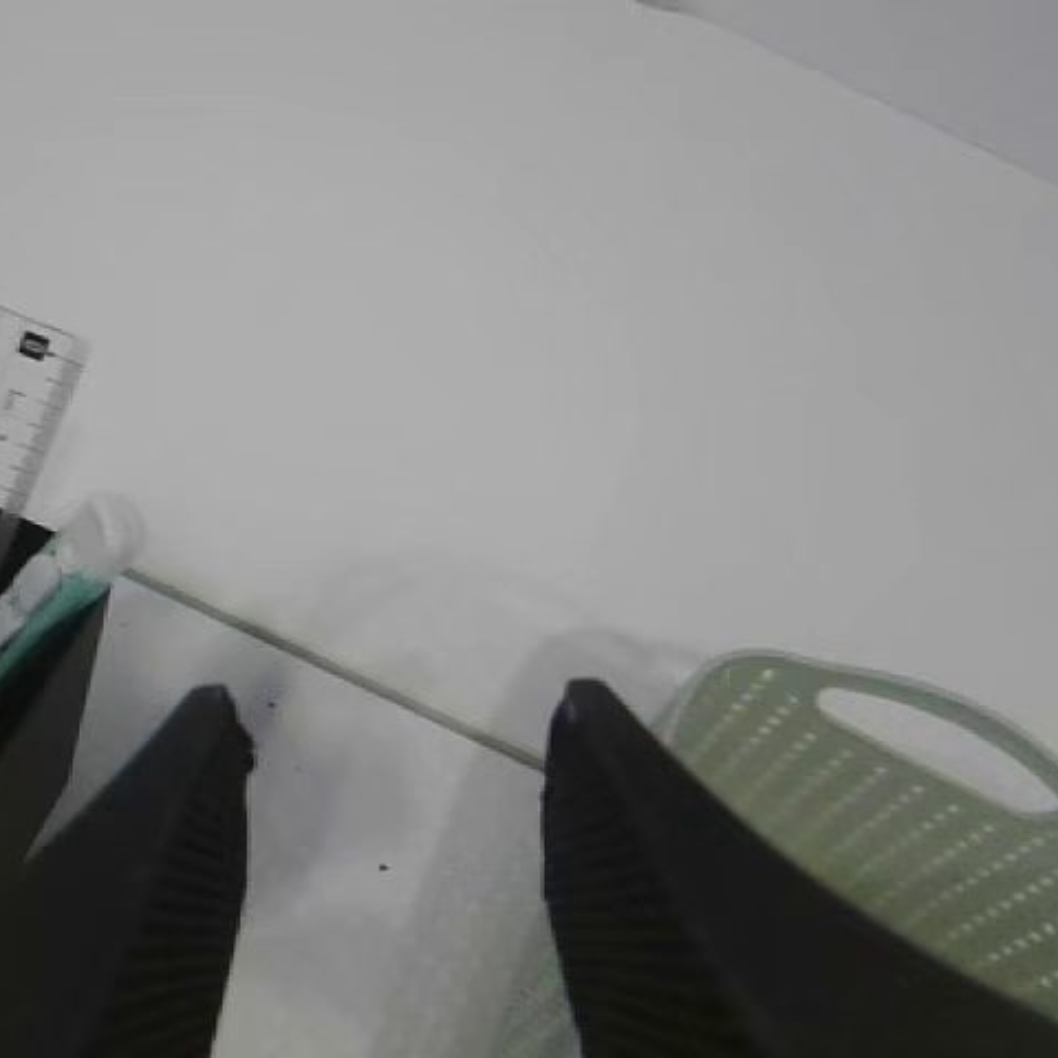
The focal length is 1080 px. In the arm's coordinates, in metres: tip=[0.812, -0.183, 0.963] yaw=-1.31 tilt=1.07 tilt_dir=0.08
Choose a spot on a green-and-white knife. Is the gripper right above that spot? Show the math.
Green-and-white knife: pixel (42, 609)
Spot straight below the gripper: (147, 1017)
Gap right in the image ≈ -0.040 m
Gap up in the image ≈ 0.058 m
Image right, in the arm's axes = (cos(yaw), sin(yaw)) = (cos(-1.31), sin(-1.31)) = (0.258, -0.966)
Image up, in the arm's axes = (-sin(yaw), cos(yaw)) = (0.966, 0.258)
Move = gap right × image right + gap up × image up = -0.040 × (0.258, -0.966) + 0.058 × (0.966, 0.258) = (0.046, 0.054) m
Target = tip + move = (0.812, -0.183) + (0.046, 0.054) = (0.858, -0.129) m
Length of the move = √(0.046² + 0.054²) = 0.071 m
Lined up (within 0.02 m)? 0.071 ≥ 0.02, so no
